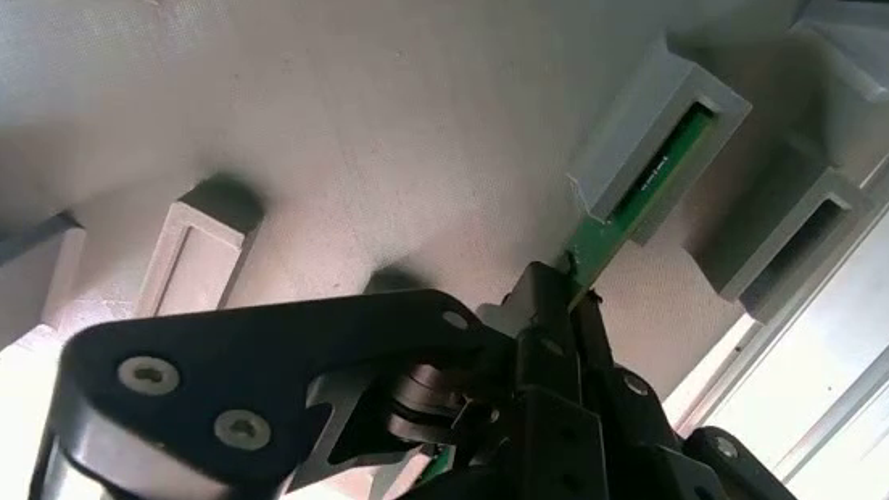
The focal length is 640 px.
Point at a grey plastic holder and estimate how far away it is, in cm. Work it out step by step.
Position in the image: (670, 83)
Endpoints: (594, 219), (706, 71)
Size in the image = √((706 − 594)² + (219 − 71)²) = 186 px
Actual size ≈ 3.5 cm
Distance from the camera = focal length × actual size ÷ size in the image = 640 × 3.5 ÷ 186 = 12.0 cm
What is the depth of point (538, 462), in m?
0.085
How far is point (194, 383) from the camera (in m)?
0.077
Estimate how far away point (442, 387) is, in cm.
11.3
